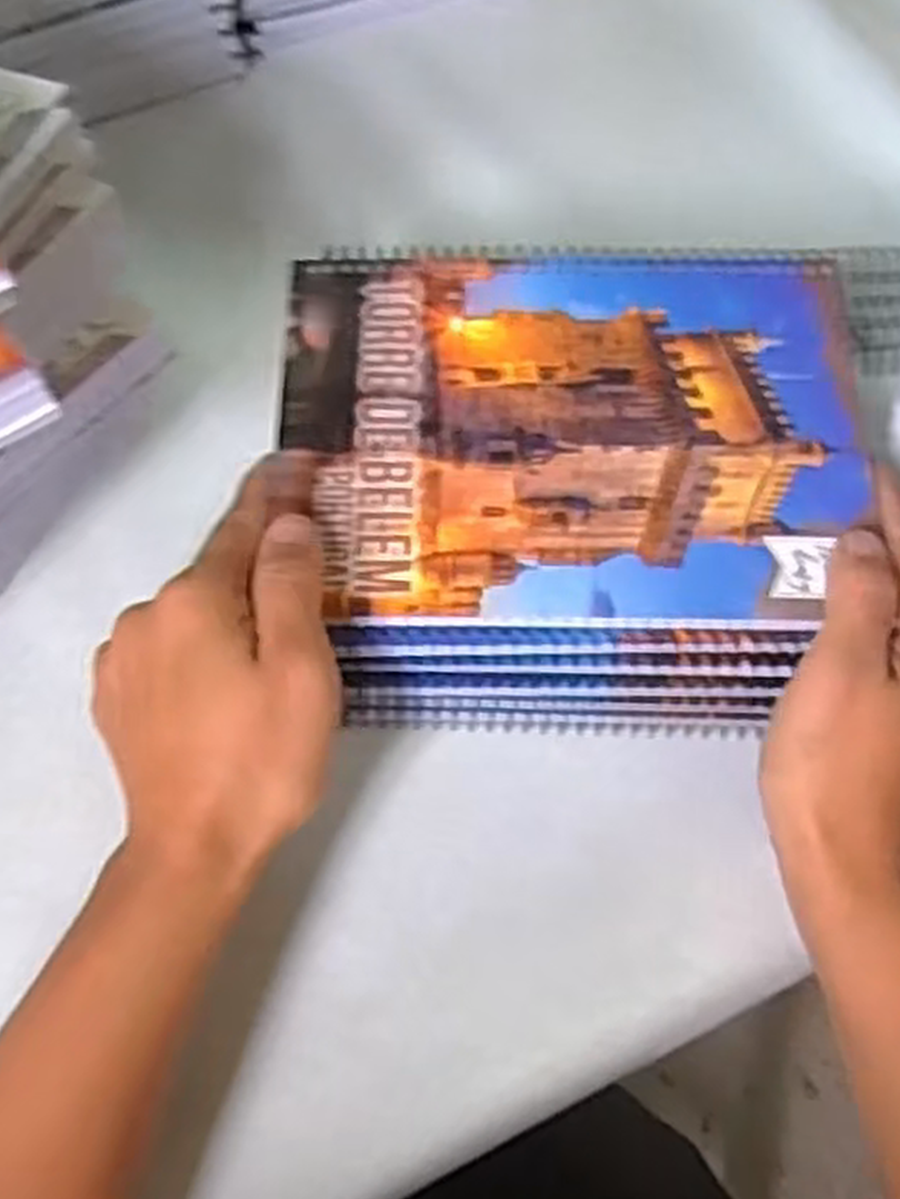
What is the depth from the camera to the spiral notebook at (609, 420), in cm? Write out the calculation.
Edges: (275, 439), (865, 439)
Actual span across the view ≈ 19.7 cm
Span in pixels = 865 - 275 = 590 px
Focal length ≈ 1150 px
Depth = focal length × actual span / span in pixels = 1150 × 19.7 / 590 = 38.4 cm
